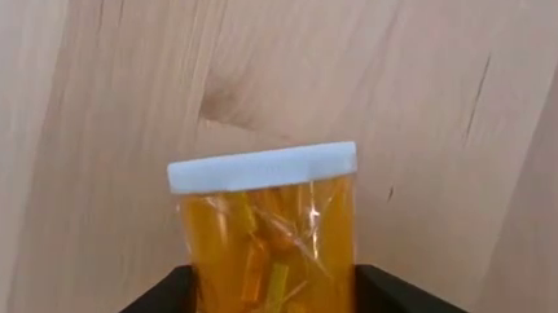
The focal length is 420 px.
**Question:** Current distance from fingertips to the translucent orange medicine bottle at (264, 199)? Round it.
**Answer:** 3 cm

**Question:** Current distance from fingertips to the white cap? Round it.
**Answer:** 4 cm

